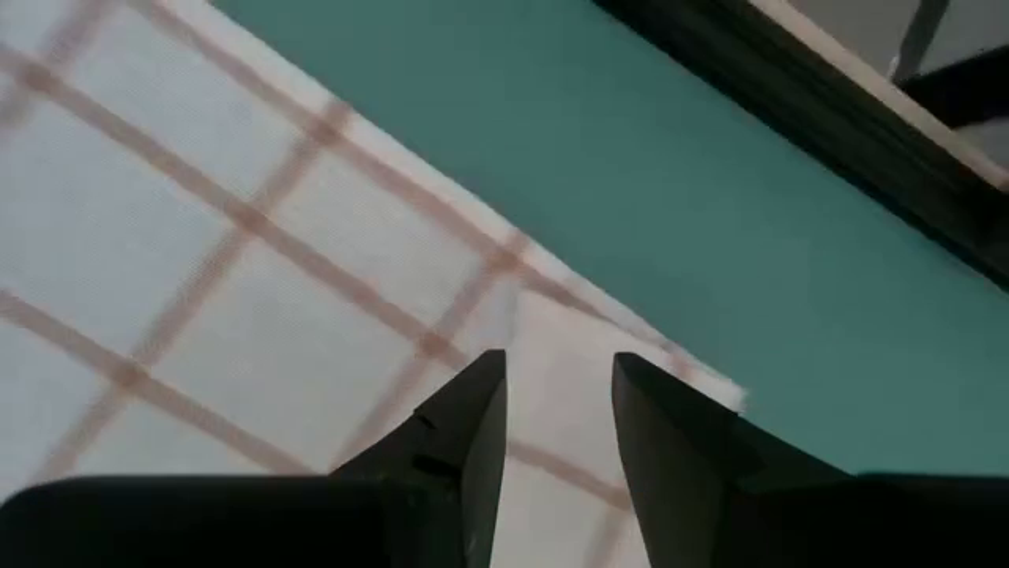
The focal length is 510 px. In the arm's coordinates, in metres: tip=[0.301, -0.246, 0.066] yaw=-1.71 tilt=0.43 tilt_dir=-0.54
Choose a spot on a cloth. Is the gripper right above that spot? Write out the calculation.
Cloth: pixel (260, 278)
Going straight down, the gripper lands at: (509, 347)
Gap right in the image ≈ -0.079 m
Gap up in the image ≈ 0.022 m
Image right, in the arm's axes = (cos(yaw), sin(yaw)) = (cos(-1.71), sin(-1.71)) = (-0.139, -0.990)
Image up, in the arm's axes = (-sin(yaw), cos(yaw)) = (0.990, -0.139)
Move = gap right × image right + gap up × image up = -0.079 × (-0.139, -0.990) + 0.022 × (0.990, -0.139) = (0.033, 0.075) m
Goal = tip + move = (0.301, -0.246) + (0.033, 0.075) = (0.334, -0.171) m
Distance to move = √(0.033² + 0.075²) = 0.082 m
Lined up (within 0.02 m)? 0.082 ≥ 0.02, so no
